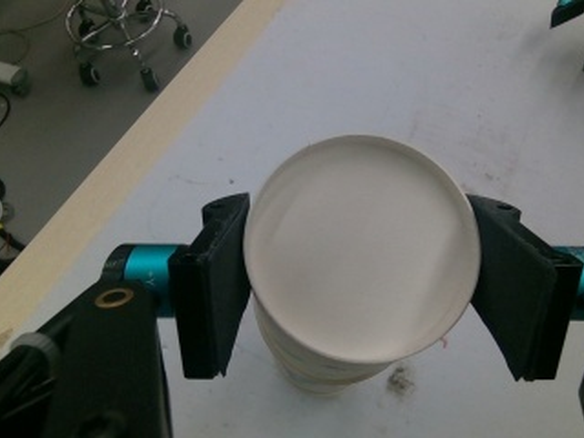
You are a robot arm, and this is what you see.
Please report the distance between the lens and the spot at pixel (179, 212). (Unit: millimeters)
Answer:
~433 millimeters
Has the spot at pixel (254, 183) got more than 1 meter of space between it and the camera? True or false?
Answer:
false
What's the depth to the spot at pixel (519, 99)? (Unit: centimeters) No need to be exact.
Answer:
~46 centimeters
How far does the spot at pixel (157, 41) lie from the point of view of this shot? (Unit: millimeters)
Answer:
~1437 millimeters
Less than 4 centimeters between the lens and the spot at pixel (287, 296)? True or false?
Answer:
false
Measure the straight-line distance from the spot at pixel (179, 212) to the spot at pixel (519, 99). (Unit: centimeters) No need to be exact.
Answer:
~42 centimeters
